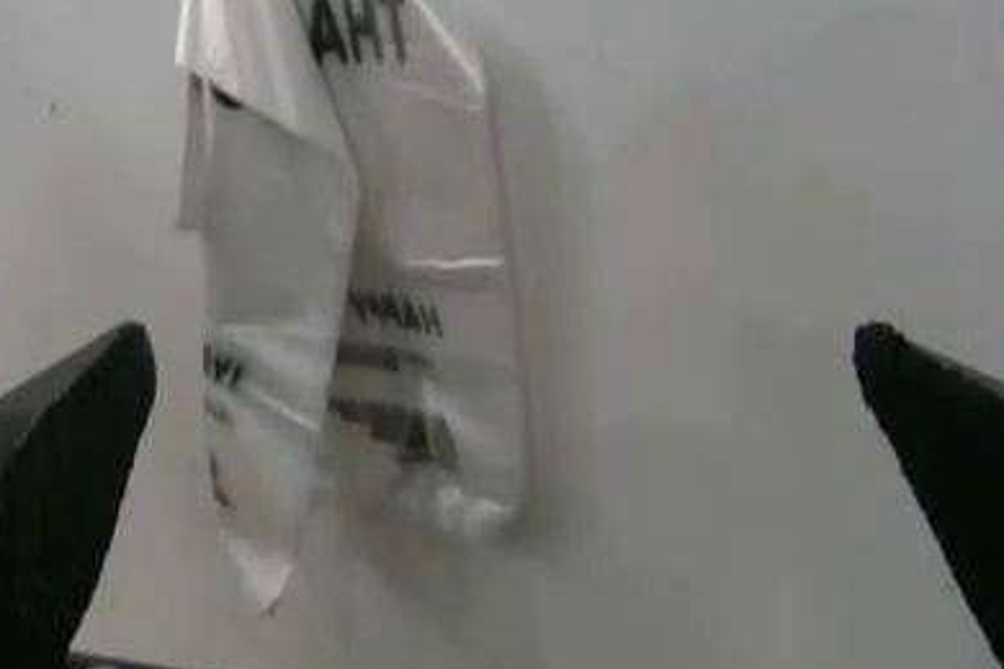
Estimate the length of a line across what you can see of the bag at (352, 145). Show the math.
Real size: about 18.3 cm
Endpoints: (188, 164), (490, 131)
Apparent size = sqrt((490 - 188)^2 + (164 - 131)^2) = 304 px
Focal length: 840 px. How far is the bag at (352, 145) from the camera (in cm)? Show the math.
Distance from the camera = focal length * real size / apparent size = 840 * 18.3 / 304 = 50.6 cm
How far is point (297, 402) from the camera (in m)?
0.521
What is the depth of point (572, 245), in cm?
47.0
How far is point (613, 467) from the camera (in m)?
0.504
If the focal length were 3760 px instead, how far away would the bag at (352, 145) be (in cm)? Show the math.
Distance from the camera = focal length * real size / apparent size = 3760 * 18.3 / 304 = 226.3 cm
